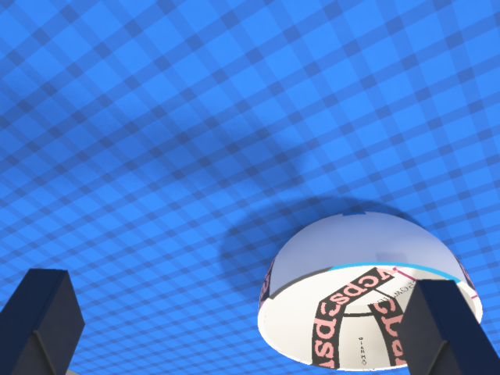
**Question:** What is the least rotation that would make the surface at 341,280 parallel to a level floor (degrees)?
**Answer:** 0

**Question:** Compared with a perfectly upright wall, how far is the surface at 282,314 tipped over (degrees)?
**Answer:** 16

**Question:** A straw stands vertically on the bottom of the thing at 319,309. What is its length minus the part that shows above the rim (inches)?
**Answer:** 1.2

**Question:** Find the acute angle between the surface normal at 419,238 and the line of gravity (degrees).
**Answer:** 78

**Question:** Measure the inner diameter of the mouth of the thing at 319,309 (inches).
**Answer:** 3.4

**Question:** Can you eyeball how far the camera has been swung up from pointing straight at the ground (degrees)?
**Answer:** 44

